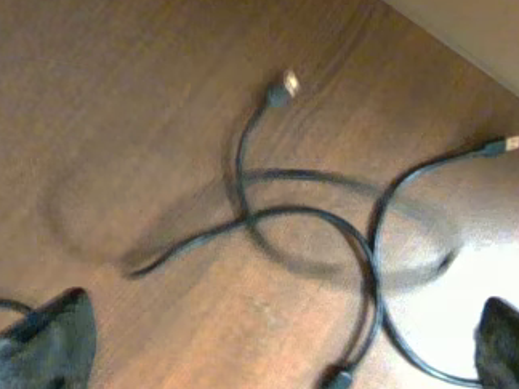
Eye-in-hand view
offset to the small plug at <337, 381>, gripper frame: Right: 34 mm, then down: 251 mm, then forward: 201 mm
